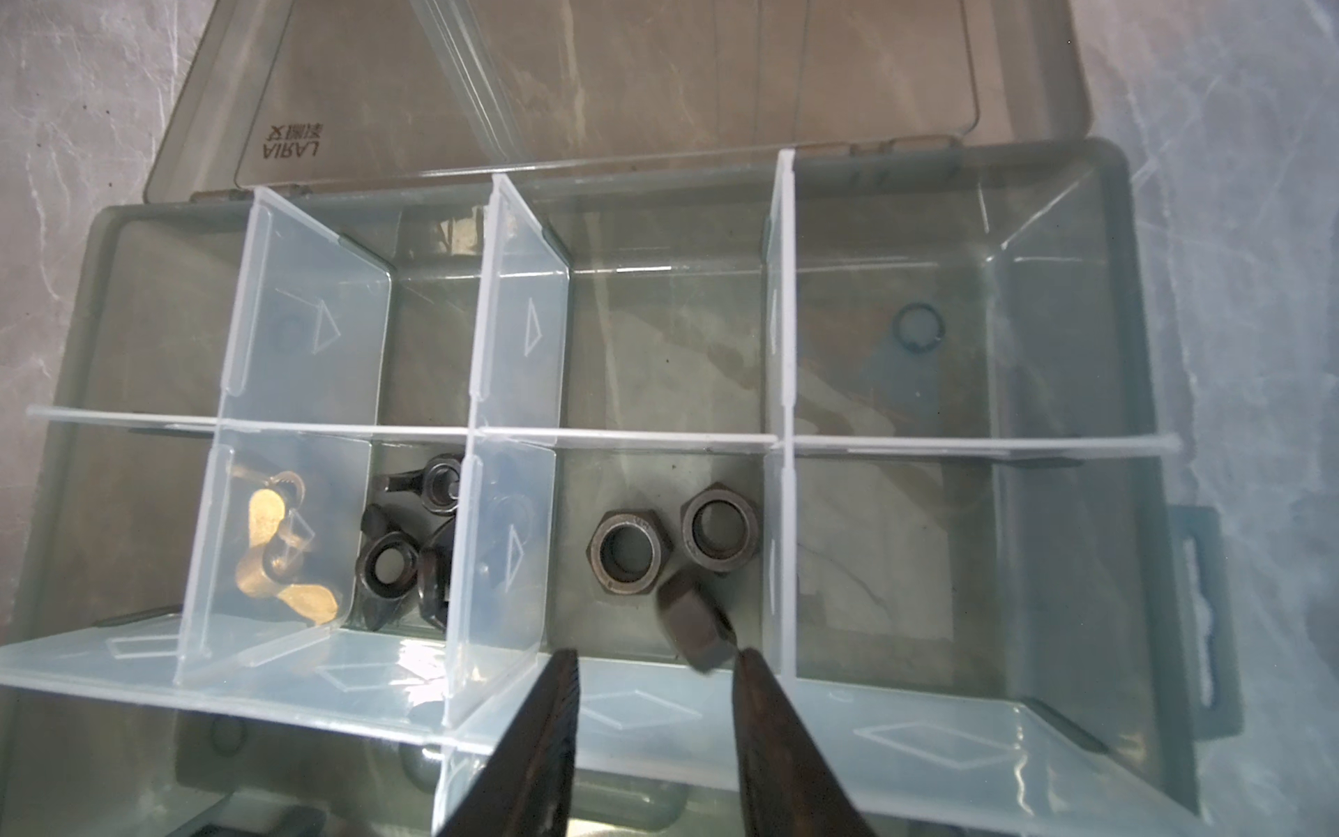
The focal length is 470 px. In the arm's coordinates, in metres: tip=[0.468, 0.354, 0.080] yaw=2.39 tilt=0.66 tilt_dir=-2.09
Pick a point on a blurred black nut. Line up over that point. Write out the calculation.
Blurred black nut: pixel (696, 626)
Spot straight below the gripper: (672, 626)
Offset right in the image ≈ 0.006 m
Offset up in the image ≈ -0.001 m
Image right, in the arm's axes = (cos(yaw), sin(yaw)) = (cos(2.39), sin(2.39)) = (-0.731, 0.683)
Image up, in the arm's axes = (-sin(yaw), cos(yaw)) = (-0.683, -0.731)
Move = offset right · image right + offset up · image up = 0.006 · (-0.731, 0.683) + (-0.001) · (-0.683, -0.731) = (-0.004, 0.005) m
Goal = tip + move = (0.468, 0.354) + (-0.004, 0.005) = (0.464, 0.359) m
Distance to move = √((-0.004)² + 0.005²) = 0.006 m
Lined up to begin with (within 0.02 m)? 0.006 < 0.02, so yes
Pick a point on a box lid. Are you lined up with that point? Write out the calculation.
Box lid: pixel (653, 79)
Spot straight below the gripper: (672, 626)
Offset right in the image ≈ -0.008 m
Offset up in the image ≈ 0.181 m
Image right, in the arm's axes = (cos(yaw), sin(yaw)) = (cos(2.39), sin(2.39)) = (-0.731, 0.683)
Image up, in the arm's axes = (-sin(yaw), cos(yaw)) = (-0.683, -0.731)
Move = offset right · image right + offset up · image up = -0.008 · (-0.731, 0.683) + 0.181 · (-0.683, -0.731) = (-0.118, -0.138) m
Goal = tip + move = (0.468, 0.354) + (-0.118, -0.138) = (0.350, 0.216) m
Distance to move = √((-0.118)² + (-0.138)²) = 0.182 m
Lined up (within 0.02 m)? 0.182 ≥ 0.02, so no
